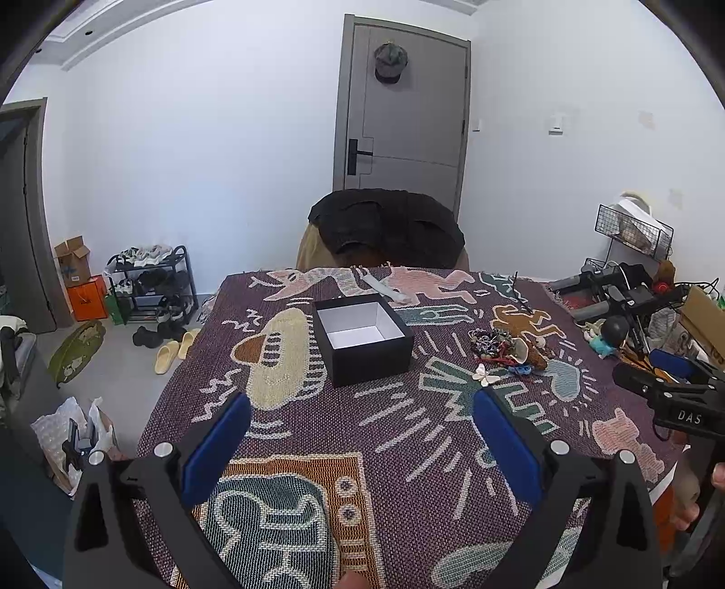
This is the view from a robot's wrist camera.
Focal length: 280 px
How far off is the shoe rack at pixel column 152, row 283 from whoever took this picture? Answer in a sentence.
Its depth is about 149.8 centimetres.
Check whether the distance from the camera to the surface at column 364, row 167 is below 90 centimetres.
no
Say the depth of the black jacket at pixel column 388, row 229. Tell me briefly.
Approximately 79.6 centimetres.
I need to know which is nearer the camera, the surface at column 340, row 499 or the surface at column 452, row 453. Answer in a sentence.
Pretty sure it's the surface at column 340, row 499.
